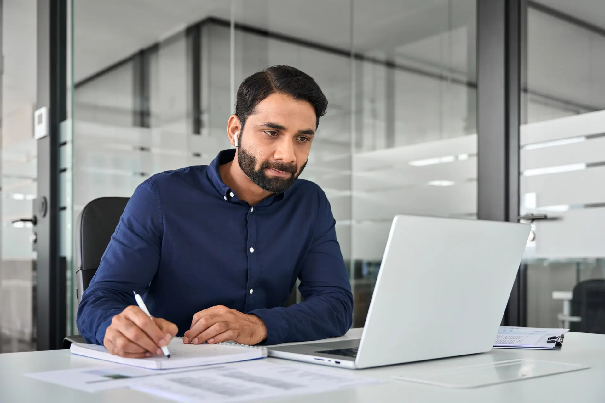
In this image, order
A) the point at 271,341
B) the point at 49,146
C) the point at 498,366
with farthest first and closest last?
the point at 49,146
the point at 271,341
the point at 498,366

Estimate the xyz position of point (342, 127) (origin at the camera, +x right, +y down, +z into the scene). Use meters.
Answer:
(0.23, -0.42, 3.58)

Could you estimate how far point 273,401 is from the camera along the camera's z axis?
2.42 ft

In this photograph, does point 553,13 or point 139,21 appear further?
point 139,21

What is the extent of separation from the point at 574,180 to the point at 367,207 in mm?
1226

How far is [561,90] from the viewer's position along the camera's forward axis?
2.43 meters

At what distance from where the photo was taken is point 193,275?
1554 millimetres

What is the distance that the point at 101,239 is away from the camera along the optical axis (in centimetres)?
172

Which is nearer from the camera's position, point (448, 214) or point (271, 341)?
point (271, 341)

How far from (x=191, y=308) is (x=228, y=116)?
1930 millimetres

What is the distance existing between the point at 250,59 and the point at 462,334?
2670 mm

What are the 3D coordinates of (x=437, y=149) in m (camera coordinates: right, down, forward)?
(0.63, -0.24, 2.93)

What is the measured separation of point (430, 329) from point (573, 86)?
1.74 meters

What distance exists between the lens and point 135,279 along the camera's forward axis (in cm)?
145

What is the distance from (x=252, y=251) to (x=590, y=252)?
1375 millimetres

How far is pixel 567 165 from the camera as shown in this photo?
2.39m

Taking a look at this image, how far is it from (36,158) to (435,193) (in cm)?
216

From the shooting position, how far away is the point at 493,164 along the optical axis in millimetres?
2473

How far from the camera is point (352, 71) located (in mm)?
3531

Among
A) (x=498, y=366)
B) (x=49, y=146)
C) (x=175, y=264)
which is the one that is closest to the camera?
(x=498, y=366)

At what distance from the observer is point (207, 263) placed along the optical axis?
1.56 m

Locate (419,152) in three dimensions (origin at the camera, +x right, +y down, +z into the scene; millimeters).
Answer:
(563, -233, 3023)

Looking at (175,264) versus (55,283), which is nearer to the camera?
(175,264)
